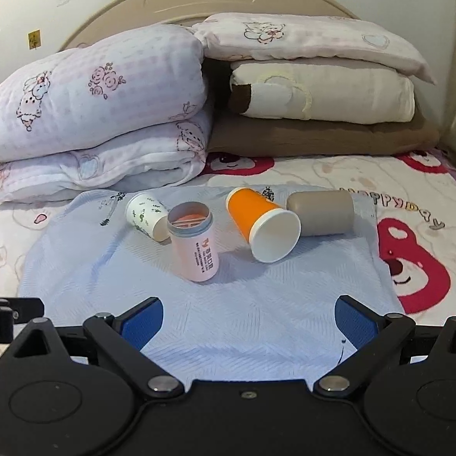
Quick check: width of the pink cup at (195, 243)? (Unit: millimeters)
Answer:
Around 58 millimeters.
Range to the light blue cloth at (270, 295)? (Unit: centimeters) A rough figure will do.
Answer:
Around 42 centimeters.
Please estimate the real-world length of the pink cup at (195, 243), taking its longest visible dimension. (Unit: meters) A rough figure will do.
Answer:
Around 0.12 meters.
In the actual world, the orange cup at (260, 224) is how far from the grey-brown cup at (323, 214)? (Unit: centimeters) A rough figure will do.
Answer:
Around 11 centimeters.
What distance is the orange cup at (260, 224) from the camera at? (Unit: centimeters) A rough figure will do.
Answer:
Around 42 centimeters.
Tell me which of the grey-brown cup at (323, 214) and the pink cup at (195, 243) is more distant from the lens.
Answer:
The grey-brown cup.
